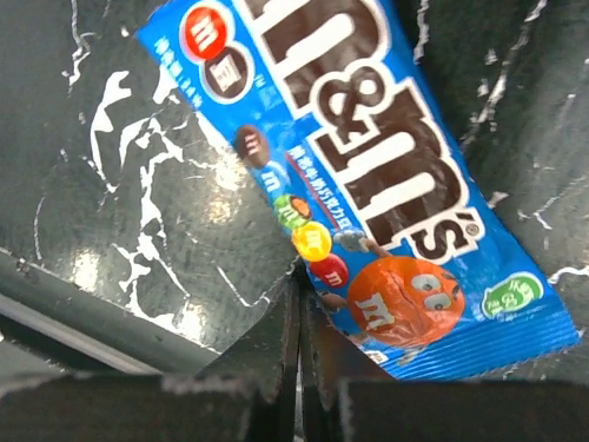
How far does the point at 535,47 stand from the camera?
0.110 meters

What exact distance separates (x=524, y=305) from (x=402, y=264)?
0.116 feet

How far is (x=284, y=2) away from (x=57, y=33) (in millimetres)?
79

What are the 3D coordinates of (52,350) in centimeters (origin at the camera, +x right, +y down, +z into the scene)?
(-10.4, 5.6, 19.7)

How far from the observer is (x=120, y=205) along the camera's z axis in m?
0.158

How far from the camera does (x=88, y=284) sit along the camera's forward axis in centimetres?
17.4

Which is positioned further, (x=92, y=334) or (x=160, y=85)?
(x=92, y=334)

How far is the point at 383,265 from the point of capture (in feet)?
0.406

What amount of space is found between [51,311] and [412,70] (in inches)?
6.71

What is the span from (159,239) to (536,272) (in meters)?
0.117

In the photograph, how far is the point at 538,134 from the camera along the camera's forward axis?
11.6cm

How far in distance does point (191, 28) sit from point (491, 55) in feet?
0.242

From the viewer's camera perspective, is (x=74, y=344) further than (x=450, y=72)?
Yes

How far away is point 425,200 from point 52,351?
170 mm

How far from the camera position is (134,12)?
13.4 cm

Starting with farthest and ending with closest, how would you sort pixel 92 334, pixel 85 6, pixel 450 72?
1. pixel 92 334
2. pixel 85 6
3. pixel 450 72

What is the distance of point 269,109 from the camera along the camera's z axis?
0.116 metres

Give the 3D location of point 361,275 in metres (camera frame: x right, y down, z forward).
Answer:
(0.018, 0.015, 0.126)

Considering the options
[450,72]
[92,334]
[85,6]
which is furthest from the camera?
[92,334]

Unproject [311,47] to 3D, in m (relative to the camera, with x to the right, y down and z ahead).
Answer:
(0.004, -0.040, 0.109)

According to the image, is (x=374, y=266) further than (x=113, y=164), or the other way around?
(x=113, y=164)

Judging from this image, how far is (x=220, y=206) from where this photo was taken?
0.485ft

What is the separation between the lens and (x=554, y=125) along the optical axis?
0.114m
